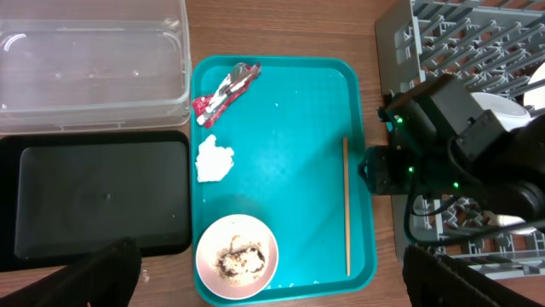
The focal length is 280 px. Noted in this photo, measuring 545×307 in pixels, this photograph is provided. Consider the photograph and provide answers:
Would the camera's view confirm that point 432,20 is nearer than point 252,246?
No

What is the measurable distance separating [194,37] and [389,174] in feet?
1.324

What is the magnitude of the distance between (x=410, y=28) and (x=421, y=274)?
0.493m

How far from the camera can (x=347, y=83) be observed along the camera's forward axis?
528 mm

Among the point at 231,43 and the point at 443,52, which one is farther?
the point at 443,52

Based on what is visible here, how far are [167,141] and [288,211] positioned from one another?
0.235 m

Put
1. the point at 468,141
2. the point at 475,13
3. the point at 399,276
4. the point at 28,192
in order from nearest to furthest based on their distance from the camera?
the point at 468,141 < the point at 28,192 < the point at 399,276 < the point at 475,13

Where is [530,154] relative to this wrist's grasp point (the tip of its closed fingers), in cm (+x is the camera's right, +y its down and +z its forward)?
(19.2, -3.3, 10.8)

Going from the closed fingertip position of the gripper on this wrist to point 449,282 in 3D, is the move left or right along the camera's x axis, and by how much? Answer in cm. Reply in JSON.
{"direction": "right", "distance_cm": 4.7}

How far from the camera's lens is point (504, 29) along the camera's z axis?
56.8cm

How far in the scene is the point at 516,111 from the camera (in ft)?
1.448

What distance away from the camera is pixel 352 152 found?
50.9 cm

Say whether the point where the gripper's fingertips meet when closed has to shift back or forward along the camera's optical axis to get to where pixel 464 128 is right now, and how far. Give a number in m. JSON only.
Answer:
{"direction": "forward", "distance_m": 0.149}

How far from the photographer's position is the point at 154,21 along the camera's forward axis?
1.564 feet

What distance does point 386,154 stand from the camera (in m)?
0.362

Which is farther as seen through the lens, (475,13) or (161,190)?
(475,13)

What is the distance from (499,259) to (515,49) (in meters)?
0.434

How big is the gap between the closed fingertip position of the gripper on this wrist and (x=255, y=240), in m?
0.357

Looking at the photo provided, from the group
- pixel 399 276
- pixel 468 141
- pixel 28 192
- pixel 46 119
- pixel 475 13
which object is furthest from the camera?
pixel 475 13

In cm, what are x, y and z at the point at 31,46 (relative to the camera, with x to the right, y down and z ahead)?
(-39.5, -17.6, 44.8)

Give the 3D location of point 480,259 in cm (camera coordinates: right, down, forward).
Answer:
(37.7, 19.1, 49.7)

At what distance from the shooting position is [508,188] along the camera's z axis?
0.670ft

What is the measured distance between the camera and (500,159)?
0.719 ft

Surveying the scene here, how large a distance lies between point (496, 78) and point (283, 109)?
0.422 m

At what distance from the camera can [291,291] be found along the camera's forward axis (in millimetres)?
451

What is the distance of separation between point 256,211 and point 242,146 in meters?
0.113

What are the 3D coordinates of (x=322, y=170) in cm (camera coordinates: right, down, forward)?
(8.8, 2.9, 49.5)
